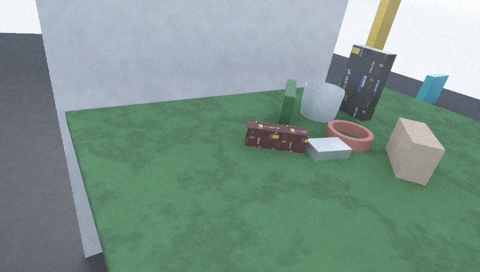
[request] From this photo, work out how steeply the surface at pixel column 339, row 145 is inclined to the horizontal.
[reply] 0 deg
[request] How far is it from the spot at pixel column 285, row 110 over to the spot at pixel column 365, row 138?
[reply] 0.177 meters
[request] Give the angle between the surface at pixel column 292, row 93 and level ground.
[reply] 0 deg
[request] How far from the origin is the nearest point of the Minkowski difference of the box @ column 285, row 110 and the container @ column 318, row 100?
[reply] 0.030 meters
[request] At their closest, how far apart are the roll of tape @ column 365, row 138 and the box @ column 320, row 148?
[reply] 0.005 meters
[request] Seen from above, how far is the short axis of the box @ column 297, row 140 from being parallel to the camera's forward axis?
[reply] 2 deg
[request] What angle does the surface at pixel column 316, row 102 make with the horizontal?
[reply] 88 deg
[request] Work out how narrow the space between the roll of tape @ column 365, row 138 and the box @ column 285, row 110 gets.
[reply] 0.083 meters
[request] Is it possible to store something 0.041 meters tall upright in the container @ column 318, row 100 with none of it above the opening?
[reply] Yes
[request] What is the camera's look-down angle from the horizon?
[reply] 28 deg
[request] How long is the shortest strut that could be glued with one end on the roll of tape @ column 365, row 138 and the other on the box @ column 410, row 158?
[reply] 0.033 meters
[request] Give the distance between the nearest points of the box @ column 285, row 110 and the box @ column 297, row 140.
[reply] 0.029 meters
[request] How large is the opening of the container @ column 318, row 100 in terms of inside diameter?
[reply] 0.093 meters
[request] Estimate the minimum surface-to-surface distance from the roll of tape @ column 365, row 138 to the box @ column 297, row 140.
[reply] 0.075 meters
